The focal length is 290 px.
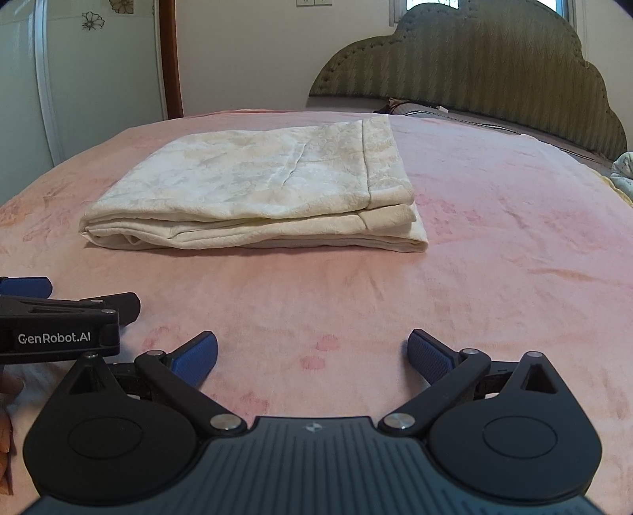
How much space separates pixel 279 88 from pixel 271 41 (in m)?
0.26

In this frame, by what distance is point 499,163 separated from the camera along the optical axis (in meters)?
0.39

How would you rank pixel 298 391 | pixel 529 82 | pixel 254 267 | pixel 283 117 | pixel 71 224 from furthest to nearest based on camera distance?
1. pixel 529 82
2. pixel 283 117
3. pixel 71 224
4. pixel 254 267
5. pixel 298 391

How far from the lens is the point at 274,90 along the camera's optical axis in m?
1.27

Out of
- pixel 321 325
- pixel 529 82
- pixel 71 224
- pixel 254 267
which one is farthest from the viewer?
pixel 529 82

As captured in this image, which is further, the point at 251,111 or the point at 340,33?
the point at 340,33

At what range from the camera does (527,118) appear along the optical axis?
1099 millimetres

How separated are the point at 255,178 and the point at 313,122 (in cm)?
35.7

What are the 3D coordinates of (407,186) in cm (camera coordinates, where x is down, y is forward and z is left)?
(-5.7, 20.0, -6.7)

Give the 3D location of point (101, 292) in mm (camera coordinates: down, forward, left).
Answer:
(18, 169, 149)

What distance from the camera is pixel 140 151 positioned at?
16.81 inches

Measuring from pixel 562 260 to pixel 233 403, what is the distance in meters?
0.28

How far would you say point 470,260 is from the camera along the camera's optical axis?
199mm

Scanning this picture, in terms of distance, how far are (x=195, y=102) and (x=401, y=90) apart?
1.06m

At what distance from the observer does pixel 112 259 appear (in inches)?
7.76

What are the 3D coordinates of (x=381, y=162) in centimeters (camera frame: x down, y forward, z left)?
(-9.0, 24.1, -5.8)

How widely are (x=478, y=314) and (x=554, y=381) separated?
10.0cm

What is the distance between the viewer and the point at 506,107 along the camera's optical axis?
109.8 centimetres

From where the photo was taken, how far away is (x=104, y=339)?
98mm

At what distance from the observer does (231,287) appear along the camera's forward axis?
0.18 metres

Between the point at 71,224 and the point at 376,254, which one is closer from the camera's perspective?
the point at 376,254

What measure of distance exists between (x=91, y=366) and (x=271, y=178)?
0.21 m
